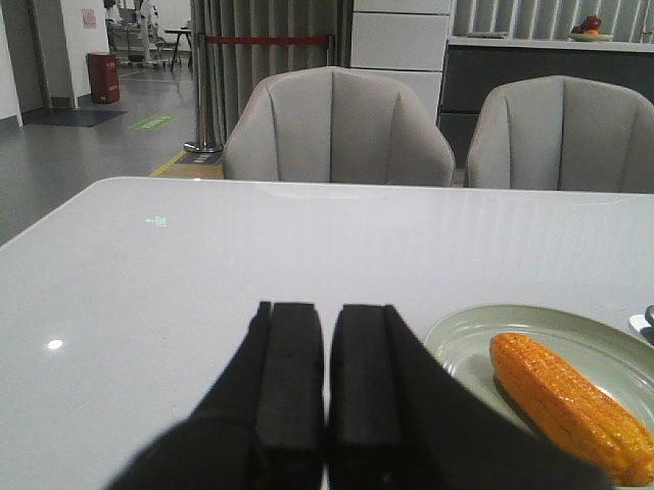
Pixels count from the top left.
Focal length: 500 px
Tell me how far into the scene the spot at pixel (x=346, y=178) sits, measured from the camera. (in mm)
1143 mm, roughly.

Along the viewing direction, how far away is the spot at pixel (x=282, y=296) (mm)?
The camera is 514 mm from the spot at pixel (x=282, y=296).

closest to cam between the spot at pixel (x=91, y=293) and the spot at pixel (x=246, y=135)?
The spot at pixel (x=91, y=293) is nearer.

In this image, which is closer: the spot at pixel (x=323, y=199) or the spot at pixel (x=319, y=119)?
Going with the spot at pixel (x=323, y=199).

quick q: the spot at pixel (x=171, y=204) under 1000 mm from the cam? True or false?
true

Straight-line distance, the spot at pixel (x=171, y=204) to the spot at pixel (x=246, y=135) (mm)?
I'd say 323 mm.

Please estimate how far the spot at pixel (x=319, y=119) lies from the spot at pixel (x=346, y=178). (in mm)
It comes to 145 mm.

